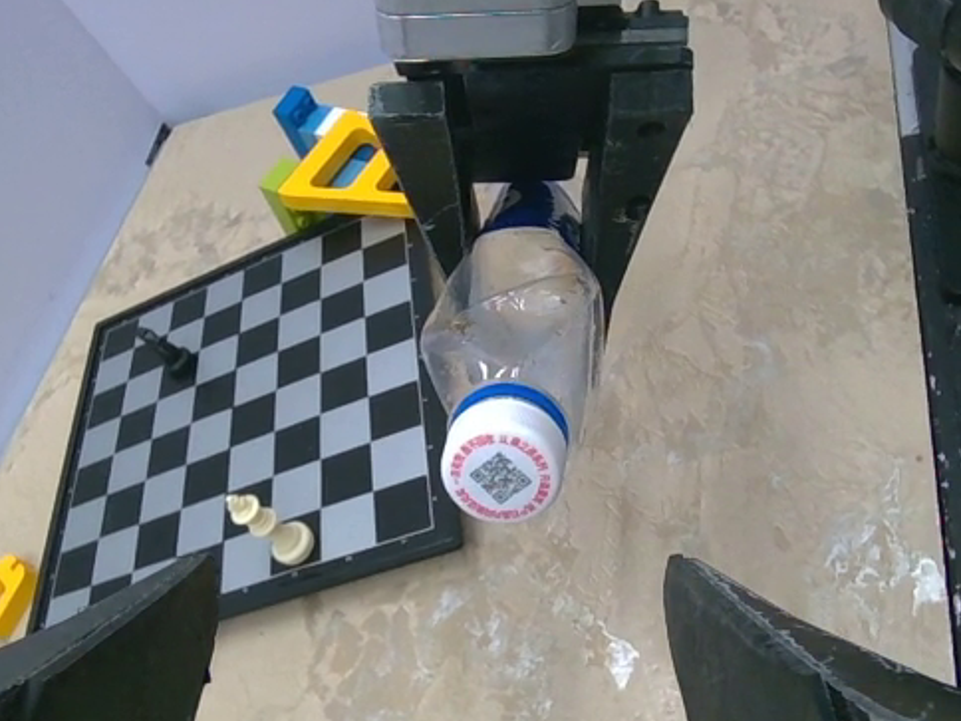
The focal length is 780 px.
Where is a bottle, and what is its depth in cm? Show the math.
Location: (515, 330)
Opposite edges: (425, 327), (596, 373)
Size in pixels = √((596 - 425)² + (373 - 327)²) = 177 px
Real size ≈ 5.1 cm
Distance from the camera = focal length · real size / size in pixels = 780 · 5.1 / 177 = 22.5 cm
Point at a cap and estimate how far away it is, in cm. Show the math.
Location: (511, 433)
Opposite edges: (491, 521), (518, 385)
Size in pixels = √((518 - 491)² + (521 - 385)²) = 139 px
Real size ≈ 3.4 cm
Distance from the camera = focal length · real size / size in pixels = 780 · 3.4 / 139 = 19.1 cm
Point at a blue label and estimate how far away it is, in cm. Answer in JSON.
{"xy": [541, 205], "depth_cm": 26.9}
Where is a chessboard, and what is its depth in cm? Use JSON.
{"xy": [306, 410], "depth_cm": 51.3}
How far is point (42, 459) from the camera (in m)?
0.64
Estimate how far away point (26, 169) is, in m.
0.74
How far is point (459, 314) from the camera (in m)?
0.22
